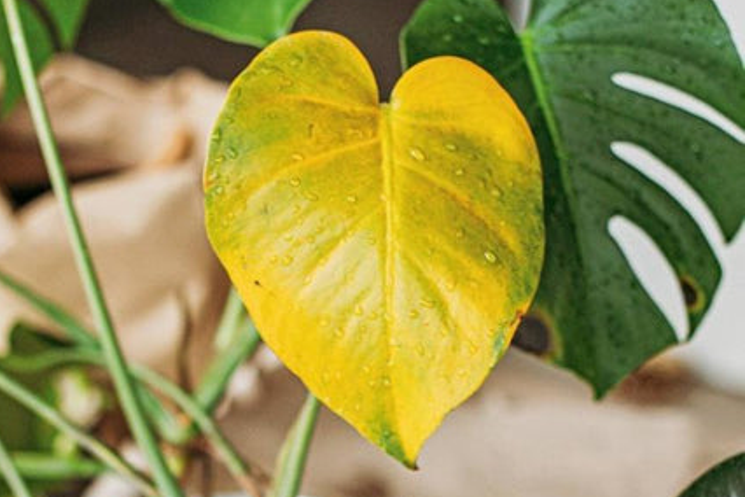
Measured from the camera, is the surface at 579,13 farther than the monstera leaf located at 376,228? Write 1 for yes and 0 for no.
1
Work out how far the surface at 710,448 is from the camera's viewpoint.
144.2cm
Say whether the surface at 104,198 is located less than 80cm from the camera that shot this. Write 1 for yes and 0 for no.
0
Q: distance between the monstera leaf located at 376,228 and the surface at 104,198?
59.9cm
